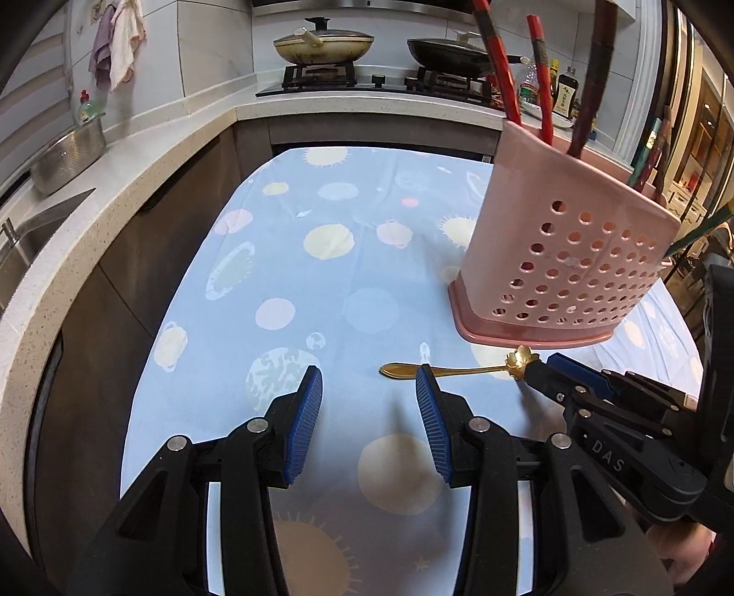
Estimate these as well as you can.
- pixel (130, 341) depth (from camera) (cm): 28.4
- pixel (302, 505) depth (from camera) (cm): 12.0
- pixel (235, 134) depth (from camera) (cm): 56.3
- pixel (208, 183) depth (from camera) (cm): 48.1
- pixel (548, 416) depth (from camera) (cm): 15.8
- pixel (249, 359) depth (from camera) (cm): 17.6
